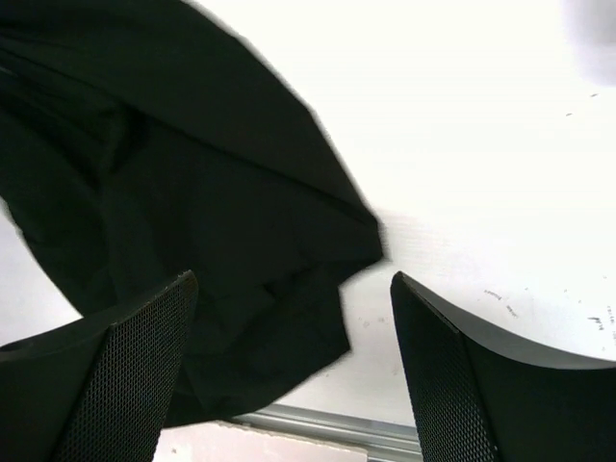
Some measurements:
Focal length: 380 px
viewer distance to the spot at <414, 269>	347 millimeters
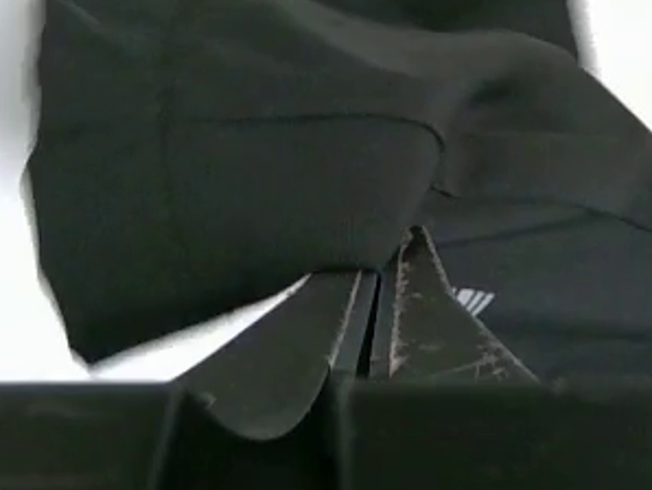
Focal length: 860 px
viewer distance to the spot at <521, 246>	296 millimeters
